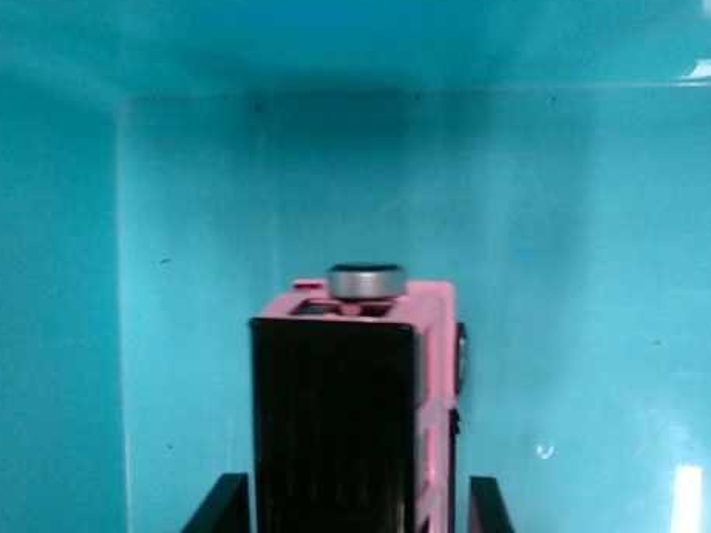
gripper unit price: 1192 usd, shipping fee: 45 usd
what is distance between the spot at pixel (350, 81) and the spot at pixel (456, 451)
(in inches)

4.7

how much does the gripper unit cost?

1192 usd

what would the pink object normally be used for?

playing with, as a toy

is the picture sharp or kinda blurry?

it's a bit soft and blurry, with some bright glare at the lower right.

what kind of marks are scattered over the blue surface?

small dark specks

